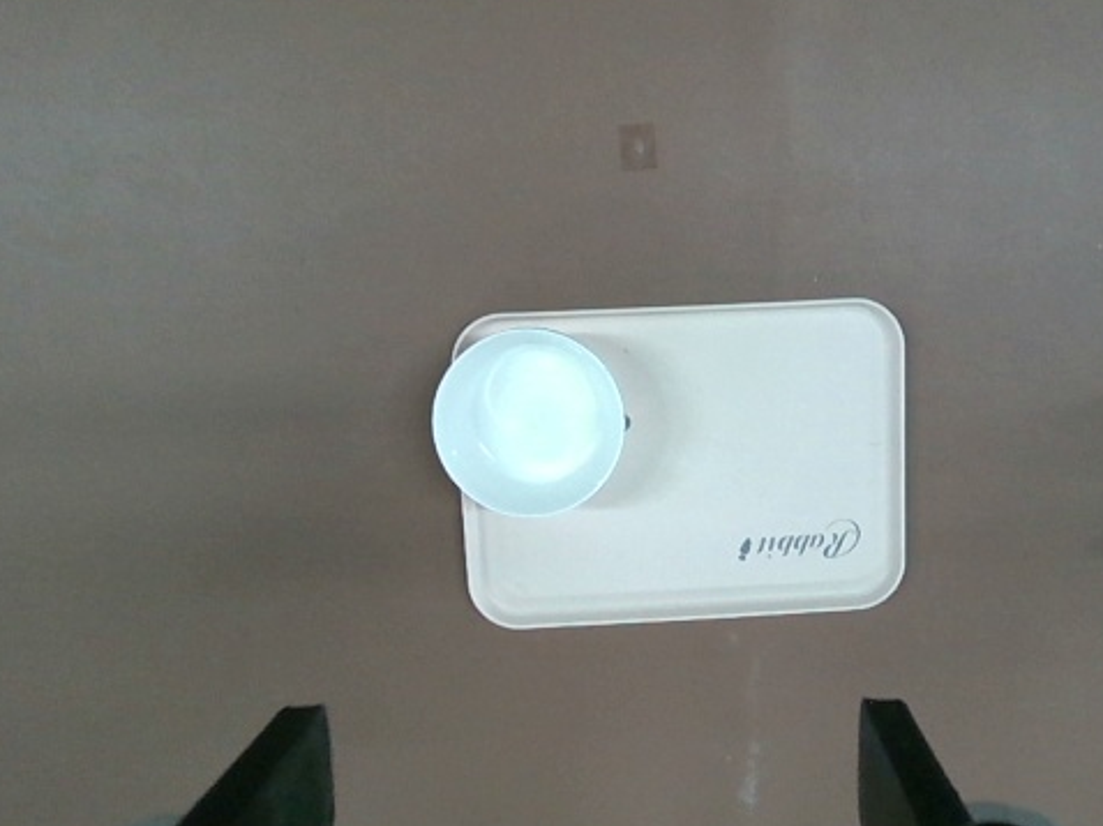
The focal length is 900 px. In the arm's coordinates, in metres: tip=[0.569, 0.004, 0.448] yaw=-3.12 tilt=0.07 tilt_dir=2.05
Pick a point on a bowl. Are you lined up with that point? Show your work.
Bowl: pixel (527, 407)
Spot straight below the gripper: (621, 376)
Gap right in the image ≈ -0.062 m
Gap up in the image ≈ -0.017 m
Image right, in the arm's axes = (cos(yaw), sin(yaw)) = (cos(-3.12), sin(-3.12)) = (-1.000, -0.022)
Image up, in the arm's axes = (-sin(yaw), cos(yaw)) = (0.022, -1.000)
Move = gap right × image right + gap up × image up = -0.062 × (-1.000, -0.022) + (-0.017) × (0.022, -1.000) = (0.062, 0.018) m
New position = tip + move = (0.569, 0.004) + (0.062, 0.018) = (0.631, 0.022) m
Distance to move = √(0.062² + 0.018²) = 0.065 m
Lined up (within 0.02 m)? 0.065 ≥ 0.02, so no
